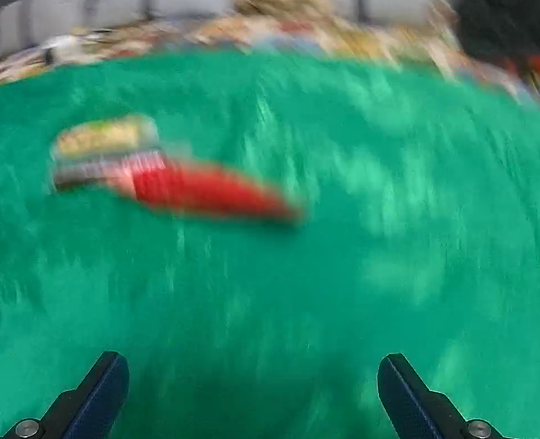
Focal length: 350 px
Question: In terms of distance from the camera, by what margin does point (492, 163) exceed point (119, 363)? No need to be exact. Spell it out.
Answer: seventeen centimetres

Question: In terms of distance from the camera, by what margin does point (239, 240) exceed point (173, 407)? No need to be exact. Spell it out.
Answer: seven centimetres

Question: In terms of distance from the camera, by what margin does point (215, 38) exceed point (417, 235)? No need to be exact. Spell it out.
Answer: sixty centimetres

